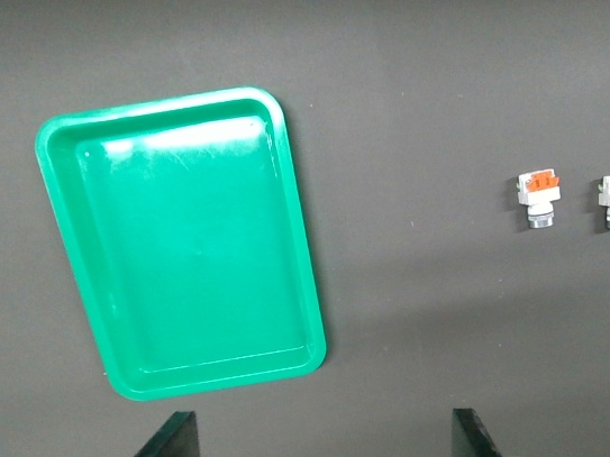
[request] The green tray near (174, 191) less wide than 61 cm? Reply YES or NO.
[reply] YES.
